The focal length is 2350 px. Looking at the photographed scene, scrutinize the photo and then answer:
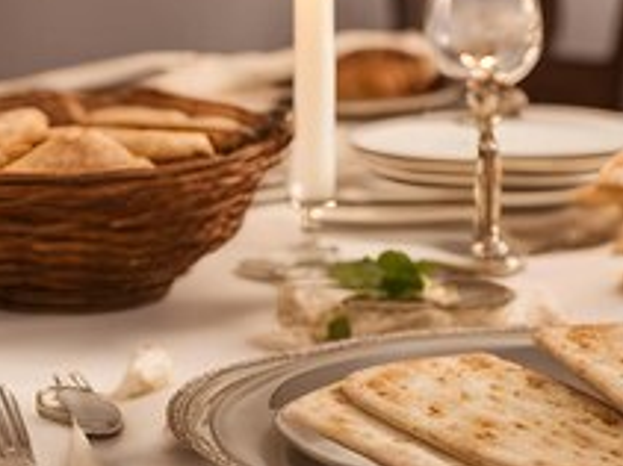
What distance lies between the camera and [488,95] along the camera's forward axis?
1905 mm

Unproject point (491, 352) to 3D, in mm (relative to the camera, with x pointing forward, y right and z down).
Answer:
(1479, 114, 76)

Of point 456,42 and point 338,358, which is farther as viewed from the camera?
point 456,42

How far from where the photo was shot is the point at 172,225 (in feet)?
5.72

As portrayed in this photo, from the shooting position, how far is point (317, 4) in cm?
189

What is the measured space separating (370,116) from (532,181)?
0.46 meters

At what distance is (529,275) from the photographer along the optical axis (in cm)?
192

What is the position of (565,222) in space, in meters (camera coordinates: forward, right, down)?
(2.10, 0.23, -0.01)

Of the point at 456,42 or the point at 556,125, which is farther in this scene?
the point at 556,125

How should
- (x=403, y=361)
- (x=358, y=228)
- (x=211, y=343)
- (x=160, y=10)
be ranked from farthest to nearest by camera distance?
(x=160, y=10), (x=358, y=228), (x=211, y=343), (x=403, y=361)

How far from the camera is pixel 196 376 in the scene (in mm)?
1553

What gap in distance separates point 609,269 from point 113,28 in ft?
11.5

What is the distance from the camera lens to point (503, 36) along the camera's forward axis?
75.4 inches

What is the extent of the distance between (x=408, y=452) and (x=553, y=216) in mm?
936

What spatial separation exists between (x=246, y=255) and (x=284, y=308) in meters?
0.36

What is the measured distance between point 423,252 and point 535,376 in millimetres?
678

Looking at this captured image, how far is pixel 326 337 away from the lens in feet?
5.38

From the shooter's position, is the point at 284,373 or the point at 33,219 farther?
the point at 33,219

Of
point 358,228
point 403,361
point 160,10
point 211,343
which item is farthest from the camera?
point 160,10

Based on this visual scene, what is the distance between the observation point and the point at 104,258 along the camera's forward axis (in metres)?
1.74

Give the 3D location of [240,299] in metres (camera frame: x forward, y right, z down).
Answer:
(1.85, -0.06, 0.05)

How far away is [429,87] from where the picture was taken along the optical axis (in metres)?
2.76

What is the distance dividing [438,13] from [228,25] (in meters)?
3.39
